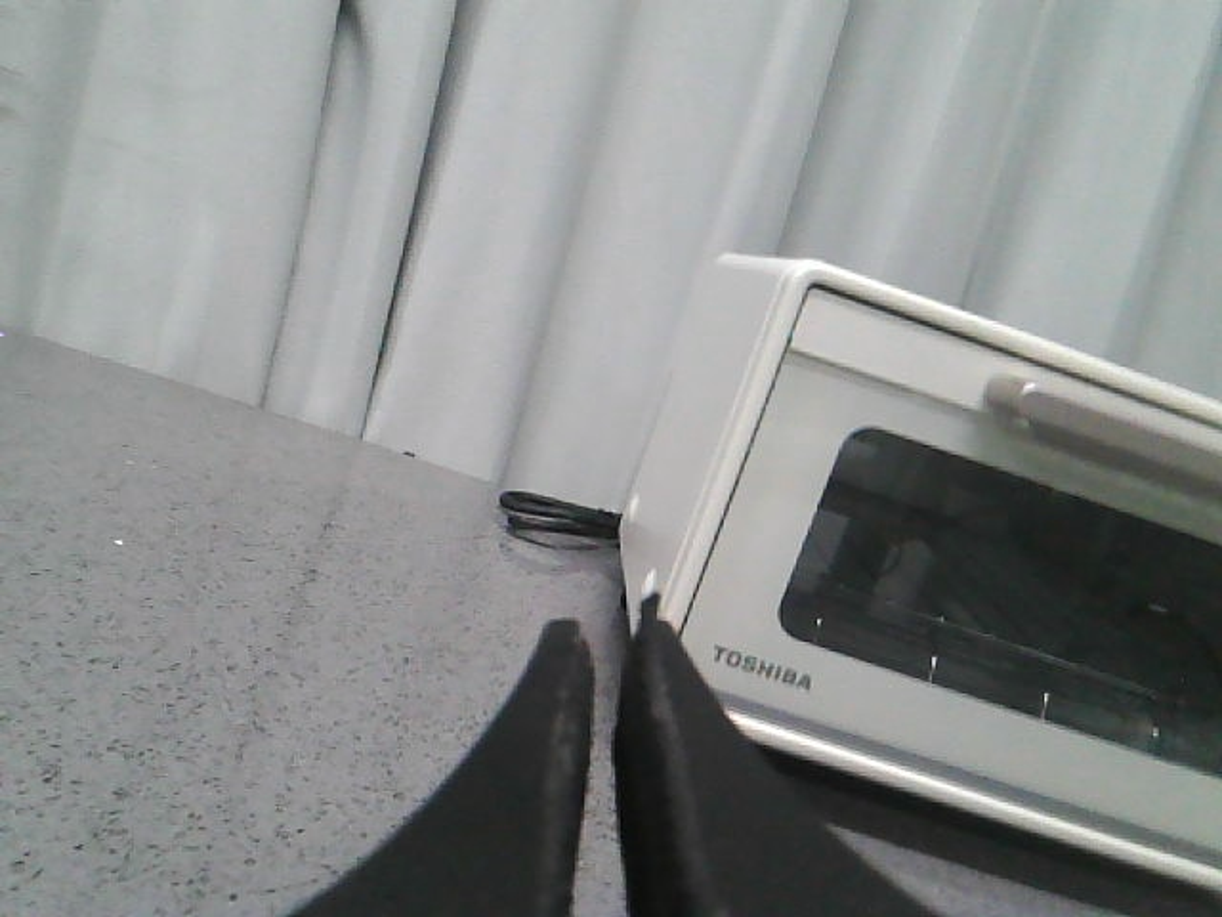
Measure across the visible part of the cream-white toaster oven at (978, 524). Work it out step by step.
True size ≈ 18.0 cm
Edges: (895, 784), (1039, 339)
Apparent size = √((1039 − 895)² + (784 − 339)²) = 468 px
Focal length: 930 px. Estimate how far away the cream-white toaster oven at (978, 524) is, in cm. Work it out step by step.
Distance from the camera = focal length × true size ÷ apparent size = 930 × 18.0 ÷ 468 = 35.8 cm
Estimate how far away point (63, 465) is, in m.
0.47
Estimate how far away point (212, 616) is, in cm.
37.9
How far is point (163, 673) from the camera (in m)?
0.33
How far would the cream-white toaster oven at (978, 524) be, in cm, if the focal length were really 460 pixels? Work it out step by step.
Distance from the camera = focal length × true size ÷ apparent size = 460 × 18.0 ÷ 468 = 17.7 cm
